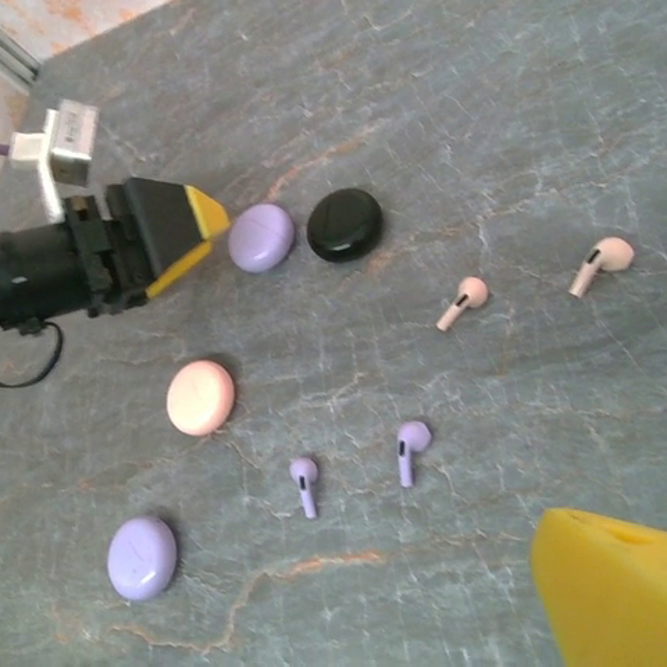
By how much should the gripper move forward to bring its tips level with the earbud located at (x=610, y=256)? Answer in m. Roughly is fine.
0.17 m more.
Quick one: lateral offset from the jaws to the earbud located at (x=610, y=256)? Answer in m. Roughly is fine.
My estimate is 0.16 m to the right.
